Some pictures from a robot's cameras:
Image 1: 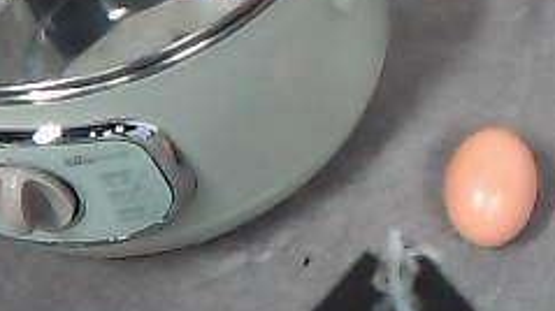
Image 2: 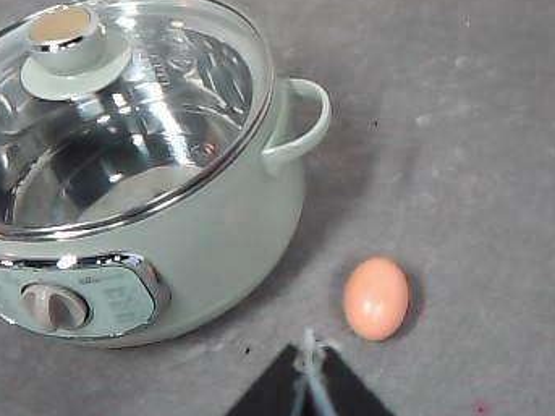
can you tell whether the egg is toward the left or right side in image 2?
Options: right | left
right
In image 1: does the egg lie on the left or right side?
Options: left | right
right
